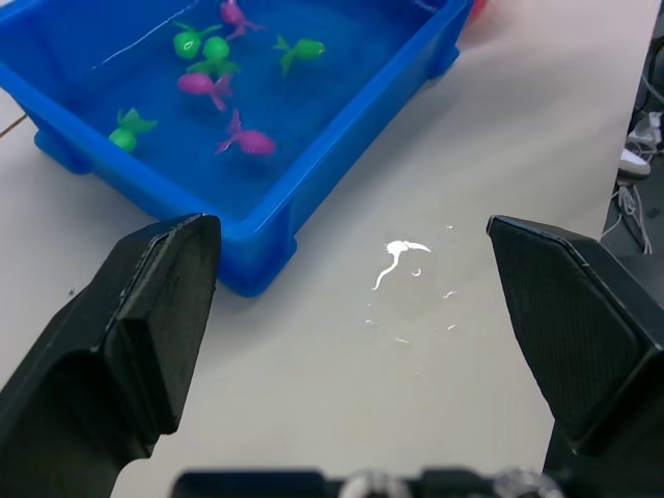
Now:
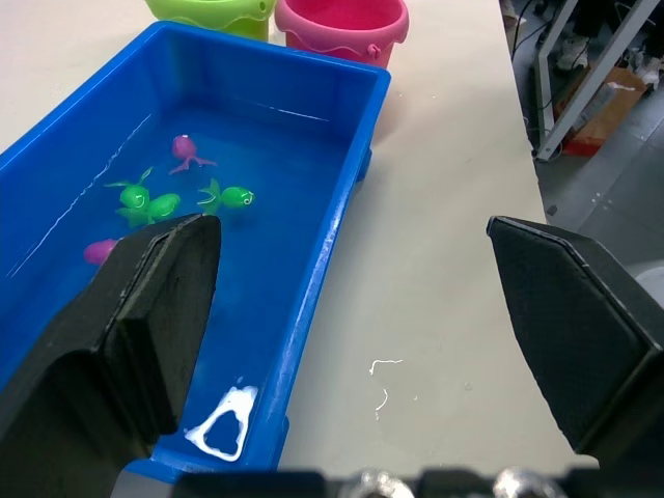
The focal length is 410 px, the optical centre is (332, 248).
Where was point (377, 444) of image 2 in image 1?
[390, 319]
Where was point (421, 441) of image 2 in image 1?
[430, 331]
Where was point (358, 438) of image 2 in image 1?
[375, 309]
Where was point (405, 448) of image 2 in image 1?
[413, 331]
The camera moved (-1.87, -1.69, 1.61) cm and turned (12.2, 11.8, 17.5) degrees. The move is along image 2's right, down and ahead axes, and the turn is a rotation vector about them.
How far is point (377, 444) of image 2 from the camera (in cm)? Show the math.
Match in image 1: (390, 319)
Lens distortion: small
Corrected for the turn = (390, 319) rotated by (-12.2, -11.8, -17.5) degrees = (340, 402)
Parallax in y = 402 - 444 = -42 px
Pixels from centre = 402 - 248 = 154 px
Depth = (focal length × move down - pixels from centre × move ahead) / parallax = (410 × (-1.69) - 154 × 1.61) / (-42) = (-692.9 - 247.94) / (-42) = -940.84 / (-42) = 22.4 cm
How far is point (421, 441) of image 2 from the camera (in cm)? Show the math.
Match in image 1: (430, 331)
Lens distortion: small
Corrected for the turn = (430, 331) rotated by (-12.2, -11.8, -17.5) degrees = (382, 399)
Parallax in y = 399 - 441 = -42 px
Pixels from centre = 399 - 248 = 151 px
Depth = (focal length × move down - pixels from centre × move ahead) / parallax = (410 × (-1.69) - 151 × 1.61) / (-42) = (-692.9 - 243.11) / (-42) = -936.01 / (-42) = 22.3 cm
